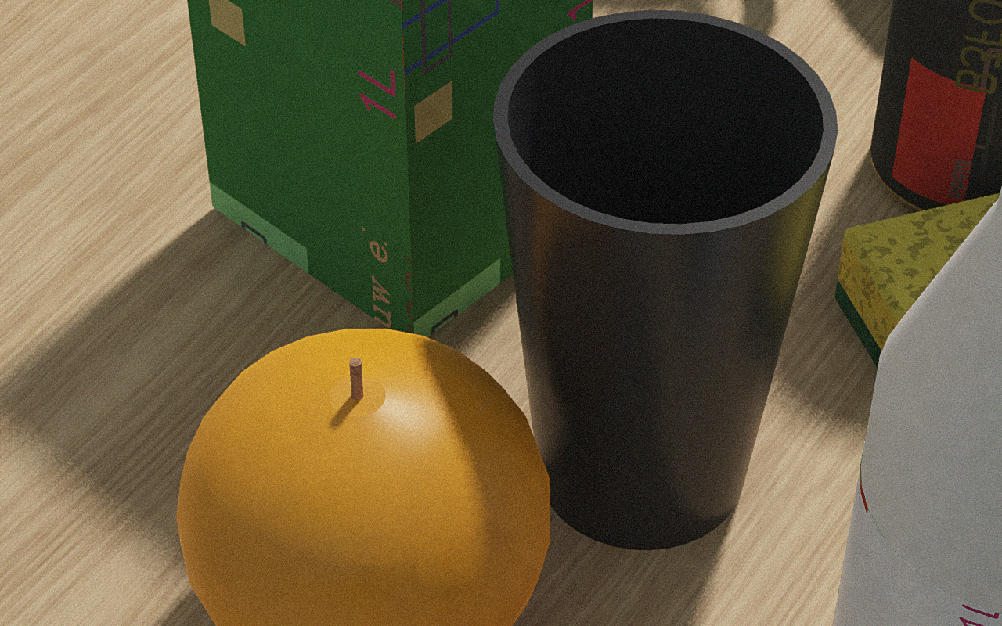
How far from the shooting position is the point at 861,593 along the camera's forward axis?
1.341ft

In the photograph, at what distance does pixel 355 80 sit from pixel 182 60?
0.477ft

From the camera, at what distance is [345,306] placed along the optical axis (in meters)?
0.594

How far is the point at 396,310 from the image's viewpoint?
57.8cm

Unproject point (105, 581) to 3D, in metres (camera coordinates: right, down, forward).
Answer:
(-0.093, 0.063, 0.530)

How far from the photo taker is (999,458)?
362 millimetres

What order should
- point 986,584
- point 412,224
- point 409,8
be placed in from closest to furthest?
point 986,584 < point 409,8 < point 412,224

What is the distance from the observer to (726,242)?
0.453 metres

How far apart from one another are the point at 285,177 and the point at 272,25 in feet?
0.162

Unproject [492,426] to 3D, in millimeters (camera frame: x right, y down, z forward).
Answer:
(-2, 24, 476)

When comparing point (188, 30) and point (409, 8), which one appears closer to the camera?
point (409, 8)

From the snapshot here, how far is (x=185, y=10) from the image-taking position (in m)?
0.681

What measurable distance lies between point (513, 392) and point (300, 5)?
11.2 cm

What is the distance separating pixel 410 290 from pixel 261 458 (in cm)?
11.2

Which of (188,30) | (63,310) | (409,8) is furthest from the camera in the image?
(188,30)

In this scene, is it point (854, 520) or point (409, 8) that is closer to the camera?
point (854, 520)

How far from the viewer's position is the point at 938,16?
57.0cm

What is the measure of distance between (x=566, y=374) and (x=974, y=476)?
0.476 ft

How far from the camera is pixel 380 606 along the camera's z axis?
0.459 metres

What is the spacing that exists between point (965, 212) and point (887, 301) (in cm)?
3.9

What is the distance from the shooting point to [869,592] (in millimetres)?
405

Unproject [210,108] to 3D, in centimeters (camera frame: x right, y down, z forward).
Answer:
(-7.6, -5.3, 59.0)

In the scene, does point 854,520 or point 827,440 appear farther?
point 827,440
